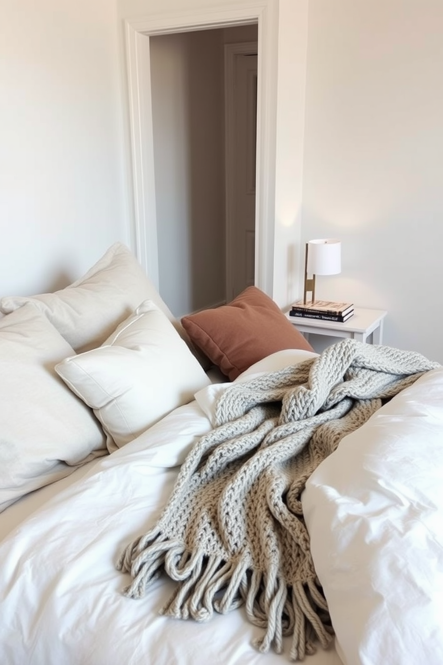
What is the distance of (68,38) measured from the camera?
2.70 meters

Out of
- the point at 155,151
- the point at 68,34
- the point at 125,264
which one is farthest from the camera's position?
the point at 155,151

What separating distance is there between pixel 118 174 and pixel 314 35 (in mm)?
1222

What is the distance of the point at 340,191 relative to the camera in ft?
10.2

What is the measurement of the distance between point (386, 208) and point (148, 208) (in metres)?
1.27

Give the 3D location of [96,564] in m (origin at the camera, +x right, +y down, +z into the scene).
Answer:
(-0.23, 0.42, 1.08)

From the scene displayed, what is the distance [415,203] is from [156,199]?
1719 millimetres

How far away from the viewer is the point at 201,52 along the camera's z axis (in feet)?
13.5

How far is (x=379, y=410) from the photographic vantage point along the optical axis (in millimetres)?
1396

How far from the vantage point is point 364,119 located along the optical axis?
296 cm

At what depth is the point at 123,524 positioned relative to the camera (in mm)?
1167

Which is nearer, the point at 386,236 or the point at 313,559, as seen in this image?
the point at 313,559

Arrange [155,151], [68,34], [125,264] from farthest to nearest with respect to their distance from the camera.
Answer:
[155,151]
[68,34]
[125,264]

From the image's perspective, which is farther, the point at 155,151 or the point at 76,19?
the point at 155,151

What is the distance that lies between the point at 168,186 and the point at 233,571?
10.8 ft

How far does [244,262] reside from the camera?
480cm

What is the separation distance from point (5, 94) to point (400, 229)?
1.93m

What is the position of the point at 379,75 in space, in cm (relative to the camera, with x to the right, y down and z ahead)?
(77, -125, 288)

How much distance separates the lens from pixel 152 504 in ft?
4.04

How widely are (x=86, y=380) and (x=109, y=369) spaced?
0.21ft

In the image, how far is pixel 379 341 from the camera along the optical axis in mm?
3127

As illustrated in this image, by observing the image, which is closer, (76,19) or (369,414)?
(369,414)

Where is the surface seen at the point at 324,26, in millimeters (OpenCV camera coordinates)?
(512, -1514, 2934)
